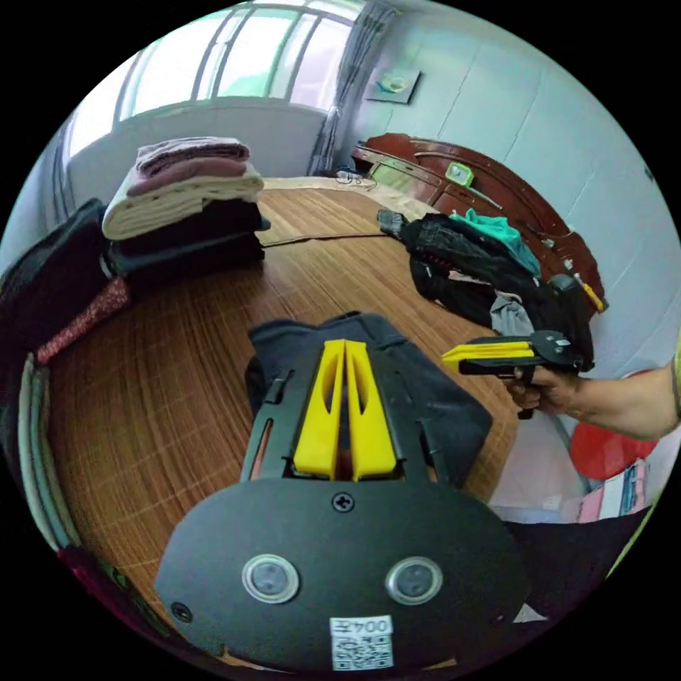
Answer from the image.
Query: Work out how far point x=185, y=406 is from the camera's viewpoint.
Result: Close to 26.4 centimetres.
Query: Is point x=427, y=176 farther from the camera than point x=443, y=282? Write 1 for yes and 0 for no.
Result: 1
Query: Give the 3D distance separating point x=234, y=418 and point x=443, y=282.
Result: The distance is about 72.3 centimetres.
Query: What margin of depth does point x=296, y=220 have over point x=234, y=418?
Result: Roughly 44.8 centimetres farther from the camera.
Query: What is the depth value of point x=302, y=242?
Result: Around 62.5 centimetres.
